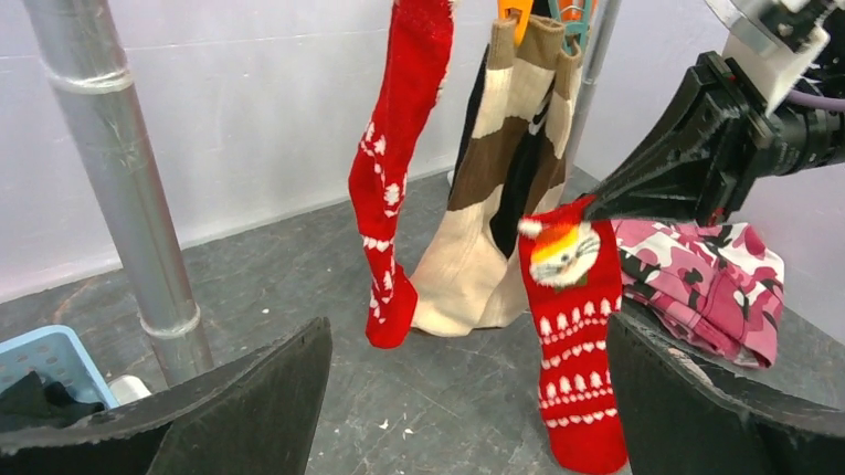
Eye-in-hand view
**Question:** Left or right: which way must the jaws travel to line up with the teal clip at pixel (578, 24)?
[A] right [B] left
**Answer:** [A]

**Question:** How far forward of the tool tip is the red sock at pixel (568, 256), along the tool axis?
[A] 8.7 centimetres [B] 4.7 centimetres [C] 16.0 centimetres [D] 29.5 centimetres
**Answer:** [C]

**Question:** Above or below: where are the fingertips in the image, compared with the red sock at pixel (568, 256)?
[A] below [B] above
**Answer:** [A]

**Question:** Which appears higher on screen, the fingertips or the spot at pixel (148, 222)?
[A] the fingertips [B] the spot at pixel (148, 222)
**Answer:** [B]

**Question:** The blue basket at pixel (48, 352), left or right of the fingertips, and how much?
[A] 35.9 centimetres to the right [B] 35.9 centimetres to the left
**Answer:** [B]

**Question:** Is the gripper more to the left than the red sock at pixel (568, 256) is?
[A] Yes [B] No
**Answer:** [A]

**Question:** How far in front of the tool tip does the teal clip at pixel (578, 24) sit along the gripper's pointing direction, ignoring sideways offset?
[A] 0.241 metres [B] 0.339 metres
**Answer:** [A]

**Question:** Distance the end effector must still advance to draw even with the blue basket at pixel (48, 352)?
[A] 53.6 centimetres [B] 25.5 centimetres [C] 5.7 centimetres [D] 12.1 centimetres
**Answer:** [D]

